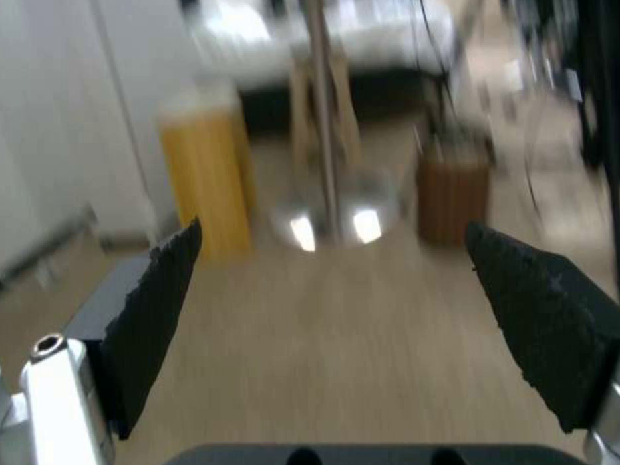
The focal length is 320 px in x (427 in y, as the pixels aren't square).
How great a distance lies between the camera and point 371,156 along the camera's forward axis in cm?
151.6

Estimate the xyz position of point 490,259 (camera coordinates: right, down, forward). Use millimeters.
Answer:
(58, 6, 102)

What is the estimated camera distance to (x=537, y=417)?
1.728 ft

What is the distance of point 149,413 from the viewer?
2.164ft

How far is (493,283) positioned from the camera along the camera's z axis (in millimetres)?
103

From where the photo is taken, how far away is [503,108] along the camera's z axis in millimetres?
1690

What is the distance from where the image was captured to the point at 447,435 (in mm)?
535

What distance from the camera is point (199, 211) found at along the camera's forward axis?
1100 millimetres

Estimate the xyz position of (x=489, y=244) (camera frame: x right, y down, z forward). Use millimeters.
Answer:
(58, 3, 102)

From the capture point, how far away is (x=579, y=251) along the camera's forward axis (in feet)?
2.542

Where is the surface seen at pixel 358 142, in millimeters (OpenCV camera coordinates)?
(257, -355, 1692)

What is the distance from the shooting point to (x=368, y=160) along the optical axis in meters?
1.494
